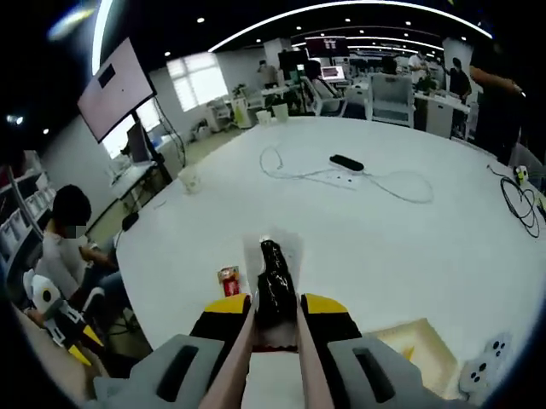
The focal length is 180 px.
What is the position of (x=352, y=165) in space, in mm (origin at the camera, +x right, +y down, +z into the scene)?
(220, -131, 479)

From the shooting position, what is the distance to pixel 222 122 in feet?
13.439

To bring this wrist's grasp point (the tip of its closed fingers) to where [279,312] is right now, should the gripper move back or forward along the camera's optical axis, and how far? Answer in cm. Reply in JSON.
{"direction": "back", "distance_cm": 3.8}

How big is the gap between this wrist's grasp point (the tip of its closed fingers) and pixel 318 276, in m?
0.178

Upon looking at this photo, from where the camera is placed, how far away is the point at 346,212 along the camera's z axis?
1.227 feet

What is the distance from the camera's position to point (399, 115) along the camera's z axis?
4.219 feet

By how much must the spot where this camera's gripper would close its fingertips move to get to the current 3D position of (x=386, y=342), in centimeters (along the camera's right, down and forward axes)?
(14.2, 12.7, 3.7)

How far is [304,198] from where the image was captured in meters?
0.438

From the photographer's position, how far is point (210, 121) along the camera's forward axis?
4084 mm

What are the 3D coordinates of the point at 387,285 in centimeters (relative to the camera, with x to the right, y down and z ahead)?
(18.2, 12.1, 23.7)

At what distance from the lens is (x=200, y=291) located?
1.015ft

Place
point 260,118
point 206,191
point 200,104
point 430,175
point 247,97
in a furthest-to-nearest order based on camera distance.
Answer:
point 200,104, point 247,97, point 260,118, point 206,191, point 430,175

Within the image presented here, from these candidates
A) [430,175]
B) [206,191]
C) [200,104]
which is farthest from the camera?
[200,104]

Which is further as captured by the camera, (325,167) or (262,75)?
(262,75)

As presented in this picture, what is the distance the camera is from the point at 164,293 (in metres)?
0.316

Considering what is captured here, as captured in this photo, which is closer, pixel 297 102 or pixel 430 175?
pixel 430 175

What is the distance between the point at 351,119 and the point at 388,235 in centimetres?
77.3

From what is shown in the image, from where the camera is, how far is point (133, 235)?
51.2cm

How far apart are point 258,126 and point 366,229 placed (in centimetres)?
95.3

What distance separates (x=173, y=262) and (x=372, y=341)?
0.447 m

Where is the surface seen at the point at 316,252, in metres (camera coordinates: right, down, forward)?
(0.073, 0.077, 0.322)

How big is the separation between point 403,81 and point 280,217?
1790 mm

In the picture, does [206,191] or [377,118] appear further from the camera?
[377,118]

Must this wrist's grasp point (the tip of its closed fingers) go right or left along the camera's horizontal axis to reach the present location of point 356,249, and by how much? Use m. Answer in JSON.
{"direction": "right", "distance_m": 0.135}

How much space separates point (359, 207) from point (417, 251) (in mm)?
165

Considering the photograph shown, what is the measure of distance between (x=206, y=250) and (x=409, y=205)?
48.4 centimetres

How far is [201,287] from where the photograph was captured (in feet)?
1.038
